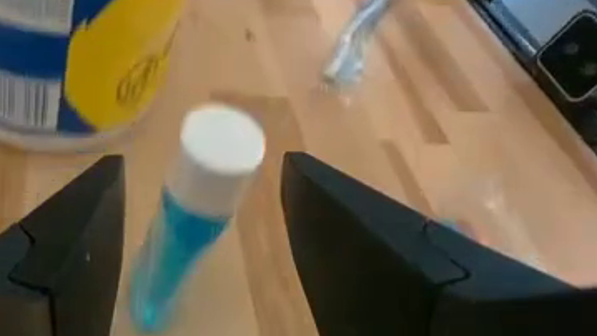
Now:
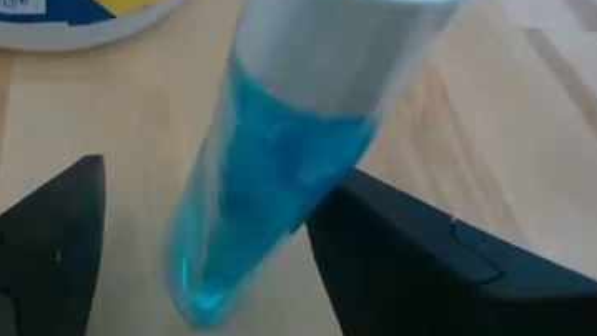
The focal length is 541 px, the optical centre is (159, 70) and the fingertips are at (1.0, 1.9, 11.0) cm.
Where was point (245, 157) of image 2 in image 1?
[169, 237]
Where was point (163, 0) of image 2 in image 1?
[128, 122]
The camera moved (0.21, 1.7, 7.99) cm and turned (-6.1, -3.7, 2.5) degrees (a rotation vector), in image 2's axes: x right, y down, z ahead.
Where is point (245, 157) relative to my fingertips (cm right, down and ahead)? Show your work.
In image 1: (169, 237)
Lens distortion: small
With the camera's turn undone = (169, 237) rotated by (6.1, 3.7, -2.5) degrees = (209, 175)
Parallax in x = 209 - 245 = -36 px
Pixels from centre = 209 - 159 = 50 px
Depth = (focal length * move right - pixels from centre * move ahead) / parallax = (541 * 0.21 - 50 * 7.99) / (-36) = (113.61 - 399.5) / (-36) = -285.89 / (-36) = 7.9 cm
Right of the camera = (x - centre x) * depth / focal length = (245 - 159) * 7.9 / 541 = 1.3 cm
Down from the camera = (y - centre y) * depth / focal length = (157 - 70) * 7.9 / 541 = 1.3 cm
From the fingertips = (right, down, depth) - fingertips = (1.3, 1.3, 7.9) - (1.0, 1.9, 11.0) = (0.3, -0.6, -3.1) cm
Between the fingers? maybe
